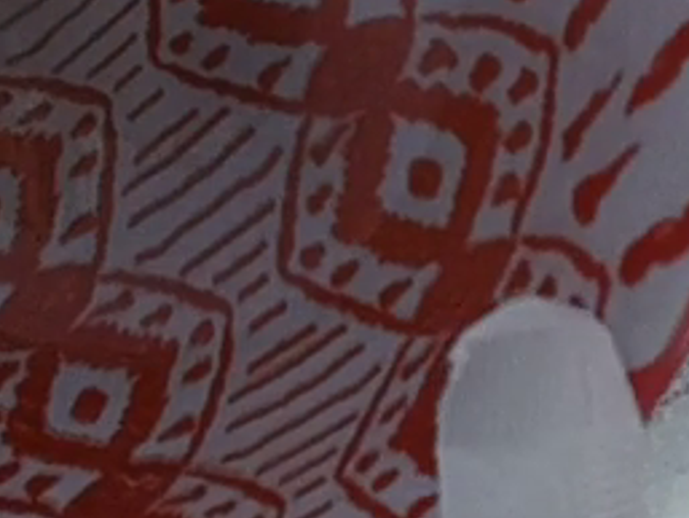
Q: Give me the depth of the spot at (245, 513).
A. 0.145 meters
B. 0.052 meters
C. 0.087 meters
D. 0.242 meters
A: C.
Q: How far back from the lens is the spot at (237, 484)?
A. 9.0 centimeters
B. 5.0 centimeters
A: A.
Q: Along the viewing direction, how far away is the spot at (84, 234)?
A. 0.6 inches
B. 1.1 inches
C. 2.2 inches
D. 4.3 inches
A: D.
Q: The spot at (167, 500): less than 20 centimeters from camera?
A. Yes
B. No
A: A.
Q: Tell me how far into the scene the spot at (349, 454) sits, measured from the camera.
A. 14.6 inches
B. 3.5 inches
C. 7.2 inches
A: B.
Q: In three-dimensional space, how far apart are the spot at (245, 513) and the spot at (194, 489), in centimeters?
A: 0.7 centimeters
